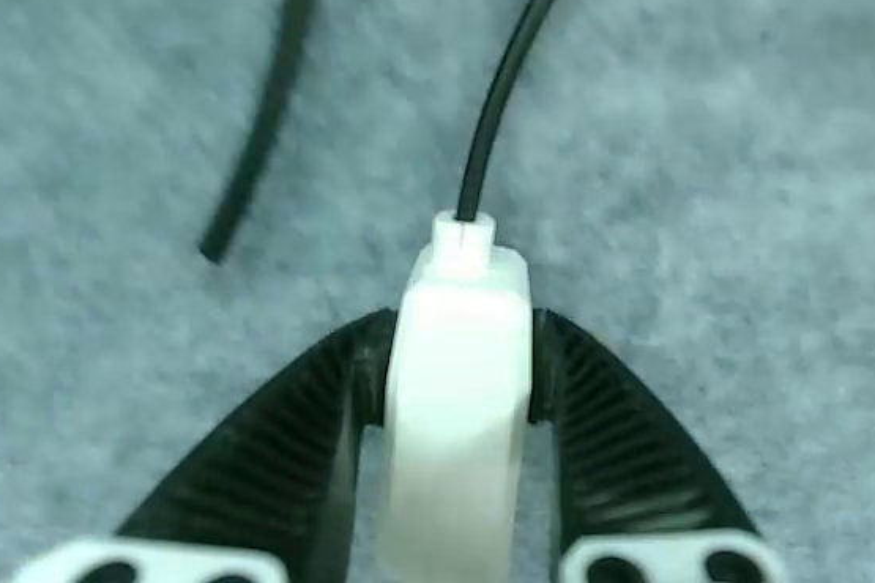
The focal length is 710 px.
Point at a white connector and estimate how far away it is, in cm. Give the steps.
Pixel: (459, 374)
Endpoints: (387, 394), (527, 403)
Size in pixels = √((527 − 387)² + (403 − 394)²) = 140 px
Real size ≈ 2.2 cm
Depth = focal length × real size ÷ size in pixels = 710 × 2.2 ÷ 140 = 11.2 cm
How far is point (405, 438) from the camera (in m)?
0.109
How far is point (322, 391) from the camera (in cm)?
10.3
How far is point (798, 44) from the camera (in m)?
0.108
